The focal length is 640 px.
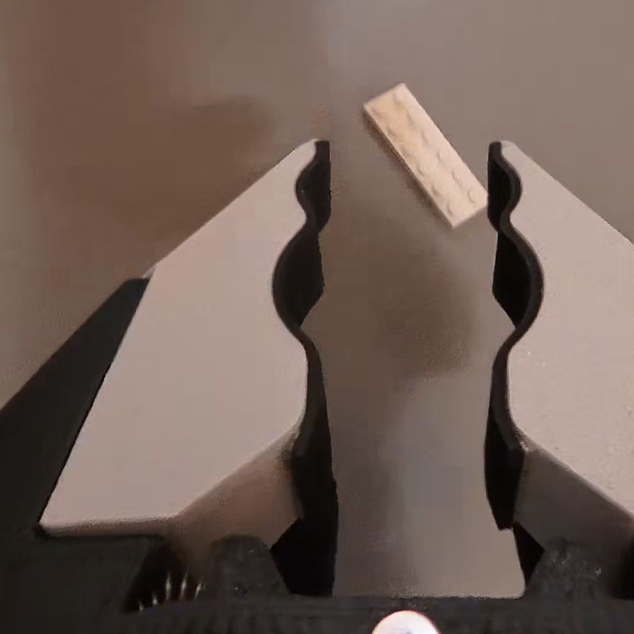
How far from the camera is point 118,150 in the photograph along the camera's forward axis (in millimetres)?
193

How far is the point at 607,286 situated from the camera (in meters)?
0.088

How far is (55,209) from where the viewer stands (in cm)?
18.9

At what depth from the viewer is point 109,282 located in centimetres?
18.6

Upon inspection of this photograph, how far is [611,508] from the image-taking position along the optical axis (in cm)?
6.5

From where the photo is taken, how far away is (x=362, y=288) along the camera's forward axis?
0.187 m

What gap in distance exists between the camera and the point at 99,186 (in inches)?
7.50

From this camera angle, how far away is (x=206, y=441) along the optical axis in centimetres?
7.7
